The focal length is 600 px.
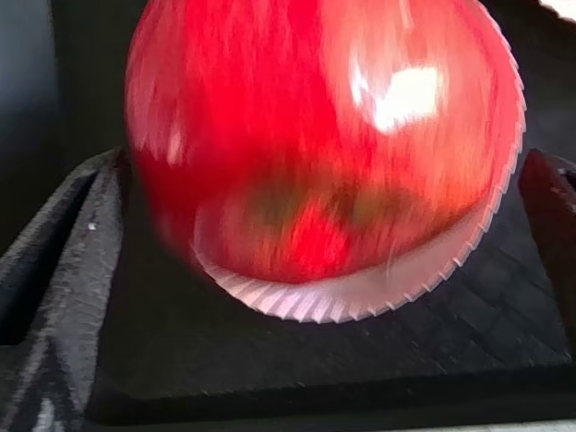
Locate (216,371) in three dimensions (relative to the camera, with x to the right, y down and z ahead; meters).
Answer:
(-0.023, 0.050, 0.195)

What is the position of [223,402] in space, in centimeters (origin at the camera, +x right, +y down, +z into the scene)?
(-2.1, 5.9, 19.2)

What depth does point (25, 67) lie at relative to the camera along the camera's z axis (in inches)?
8.48

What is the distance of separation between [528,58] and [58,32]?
16.8cm

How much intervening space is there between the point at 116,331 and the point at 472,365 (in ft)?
0.389

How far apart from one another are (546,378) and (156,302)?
0.397 ft

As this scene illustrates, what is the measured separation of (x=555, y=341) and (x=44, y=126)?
0.182 metres

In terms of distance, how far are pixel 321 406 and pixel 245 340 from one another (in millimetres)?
31

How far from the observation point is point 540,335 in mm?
159

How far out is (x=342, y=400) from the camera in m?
0.177

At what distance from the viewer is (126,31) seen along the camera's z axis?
21.1 centimetres

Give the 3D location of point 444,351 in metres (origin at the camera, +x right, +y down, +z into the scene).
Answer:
(0.043, 0.037, 0.168)

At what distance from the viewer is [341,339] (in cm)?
17.9

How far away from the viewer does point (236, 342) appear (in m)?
0.192

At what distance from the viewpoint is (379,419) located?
16.4 cm

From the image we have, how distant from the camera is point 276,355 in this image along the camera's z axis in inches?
7.36

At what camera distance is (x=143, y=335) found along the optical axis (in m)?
0.205
